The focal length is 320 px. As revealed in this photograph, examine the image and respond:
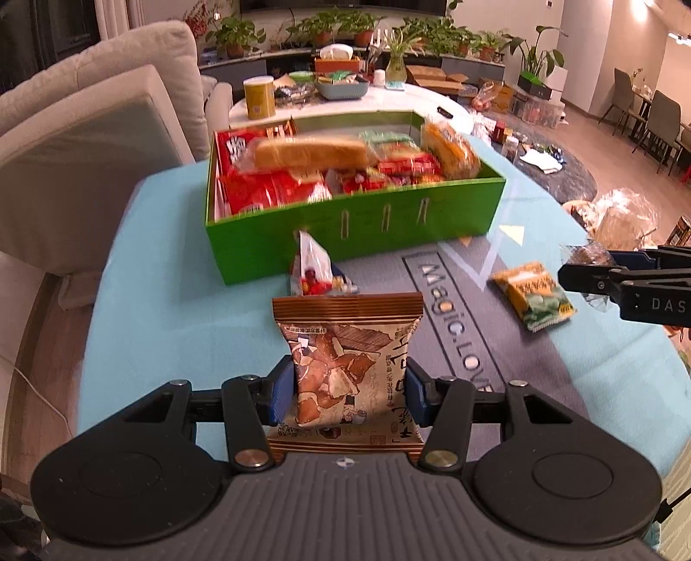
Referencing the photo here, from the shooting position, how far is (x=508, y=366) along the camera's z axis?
8.74 inches

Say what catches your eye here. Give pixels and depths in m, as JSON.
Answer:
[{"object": "brown snack bag", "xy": [348, 371], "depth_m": 0.141}, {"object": "green packet", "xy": [536, 296], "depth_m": 0.249}, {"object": "small red-and-white packet", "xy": [313, 272], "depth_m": 0.238}, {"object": "long bread loaf", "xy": [311, 153], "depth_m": 0.278}, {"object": "green box", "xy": [354, 216], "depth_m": 0.258}]

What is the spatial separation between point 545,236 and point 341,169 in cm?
25.1

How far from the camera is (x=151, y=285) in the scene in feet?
0.88

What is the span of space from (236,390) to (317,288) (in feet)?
0.49

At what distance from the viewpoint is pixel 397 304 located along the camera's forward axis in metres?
0.15

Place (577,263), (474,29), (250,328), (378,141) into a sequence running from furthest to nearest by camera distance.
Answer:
1. (474,29)
2. (378,141)
3. (250,328)
4. (577,263)

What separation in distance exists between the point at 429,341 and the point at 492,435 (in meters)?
0.09

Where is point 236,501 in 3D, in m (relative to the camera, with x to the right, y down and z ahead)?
(-0.019, 0.038, 0.046)

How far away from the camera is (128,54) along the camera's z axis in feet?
1.00

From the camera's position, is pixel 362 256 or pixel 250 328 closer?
pixel 250 328

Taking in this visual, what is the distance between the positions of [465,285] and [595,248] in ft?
0.40

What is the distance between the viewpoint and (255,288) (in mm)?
270

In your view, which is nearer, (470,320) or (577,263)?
(577,263)

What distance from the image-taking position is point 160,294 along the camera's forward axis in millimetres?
263

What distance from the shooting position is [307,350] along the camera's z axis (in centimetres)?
14.6

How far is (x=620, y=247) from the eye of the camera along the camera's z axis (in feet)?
1.30

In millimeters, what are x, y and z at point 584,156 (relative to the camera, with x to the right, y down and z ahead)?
(1929, -1068, 1913)
